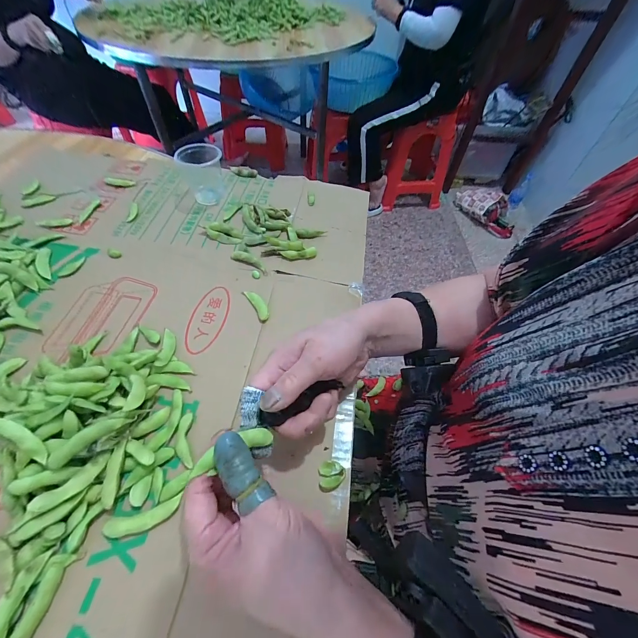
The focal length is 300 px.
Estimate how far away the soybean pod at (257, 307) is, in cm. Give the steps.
Opposite edges: (246, 291), (265, 322)
Actual size ≈ 4.5 cm
Size in the image = √((265 - 246)² + (322 - 291)²) = 36 px
Distance = focal length × actual size / size in the image = 300 × 4.5 / 36 = 37.5 cm
